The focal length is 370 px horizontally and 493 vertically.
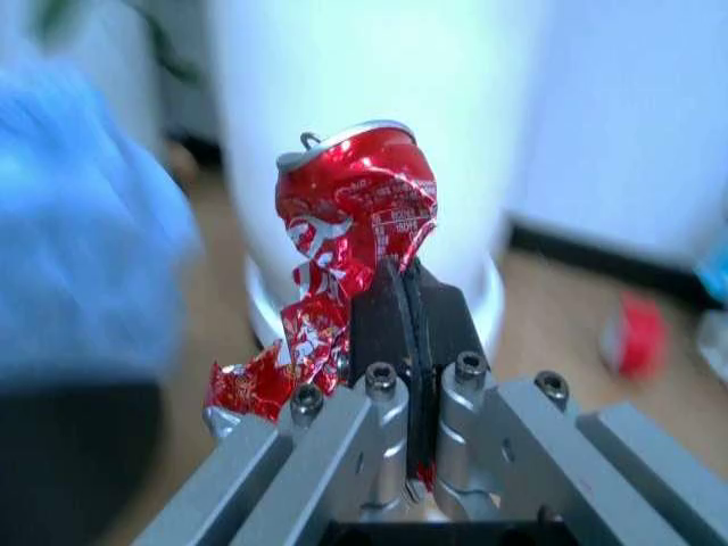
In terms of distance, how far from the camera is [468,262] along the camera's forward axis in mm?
431

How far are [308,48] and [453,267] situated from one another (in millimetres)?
229

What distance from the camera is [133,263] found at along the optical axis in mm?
265

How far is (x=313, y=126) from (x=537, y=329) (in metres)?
0.505

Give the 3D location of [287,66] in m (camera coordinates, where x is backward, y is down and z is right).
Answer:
(-0.335, -0.144, -0.069)

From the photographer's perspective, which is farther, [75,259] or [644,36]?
[644,36]

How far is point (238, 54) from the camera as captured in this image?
36.5cm

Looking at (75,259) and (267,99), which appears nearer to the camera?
(75,259)

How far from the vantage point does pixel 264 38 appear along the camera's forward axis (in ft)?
1.104

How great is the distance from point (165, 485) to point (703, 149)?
0.934 metres

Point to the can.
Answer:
(354, 222)

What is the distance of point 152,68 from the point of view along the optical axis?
84.2 centimetres

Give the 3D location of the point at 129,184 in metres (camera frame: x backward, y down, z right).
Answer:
(-0.252, -0.048, -0.162)

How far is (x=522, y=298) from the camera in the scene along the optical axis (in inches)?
28.28

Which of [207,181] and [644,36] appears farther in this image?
[207,181]

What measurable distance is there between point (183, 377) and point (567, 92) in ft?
2.575

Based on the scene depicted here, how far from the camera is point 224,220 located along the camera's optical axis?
3.029 feet

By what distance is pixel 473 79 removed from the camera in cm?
33.2
